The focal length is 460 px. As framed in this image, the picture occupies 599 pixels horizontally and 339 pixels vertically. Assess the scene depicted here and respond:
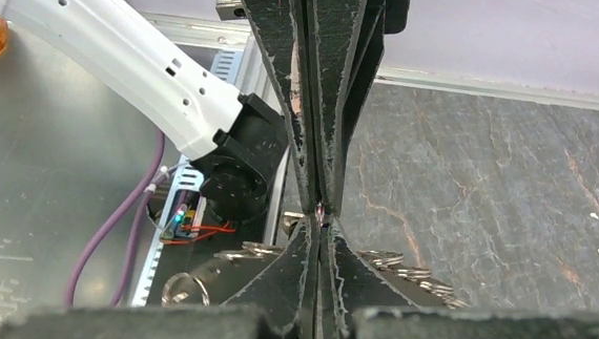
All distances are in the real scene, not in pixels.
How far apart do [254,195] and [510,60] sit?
487mm

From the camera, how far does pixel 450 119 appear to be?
0.61 m

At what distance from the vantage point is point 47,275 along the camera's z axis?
0.47 meters

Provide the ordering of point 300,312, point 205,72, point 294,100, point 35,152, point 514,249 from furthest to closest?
point 35,152
point 514,249
point 205,72
point 294,100
point 300,312

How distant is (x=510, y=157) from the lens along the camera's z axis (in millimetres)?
578

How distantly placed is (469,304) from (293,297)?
439 mm

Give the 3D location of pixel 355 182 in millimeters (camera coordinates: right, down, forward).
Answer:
(69, 15, 550)

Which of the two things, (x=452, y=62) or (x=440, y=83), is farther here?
(x=452, y=62)

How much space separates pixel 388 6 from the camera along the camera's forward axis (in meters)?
0.17

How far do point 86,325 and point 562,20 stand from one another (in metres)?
0.73

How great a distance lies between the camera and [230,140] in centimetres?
38.8

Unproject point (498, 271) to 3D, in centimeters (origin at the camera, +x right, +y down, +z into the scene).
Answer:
(22.1, 11.3, 48.8)

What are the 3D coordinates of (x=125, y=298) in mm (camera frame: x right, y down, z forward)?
(-172, 129, 459)

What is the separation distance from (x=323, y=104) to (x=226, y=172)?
26.8cm

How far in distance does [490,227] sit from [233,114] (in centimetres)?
32.7

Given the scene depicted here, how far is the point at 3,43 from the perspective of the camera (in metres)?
0.65

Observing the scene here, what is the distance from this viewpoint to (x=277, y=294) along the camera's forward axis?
0.09 meters

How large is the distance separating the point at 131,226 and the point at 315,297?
1.475 feet

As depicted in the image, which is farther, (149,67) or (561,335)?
(149,67)

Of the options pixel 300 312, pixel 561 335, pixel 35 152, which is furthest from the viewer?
pixel 35 152

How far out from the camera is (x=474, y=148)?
58.5 cm

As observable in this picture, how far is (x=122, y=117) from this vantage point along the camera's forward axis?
23.31 inches

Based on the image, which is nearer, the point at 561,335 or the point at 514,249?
the point at 561,335
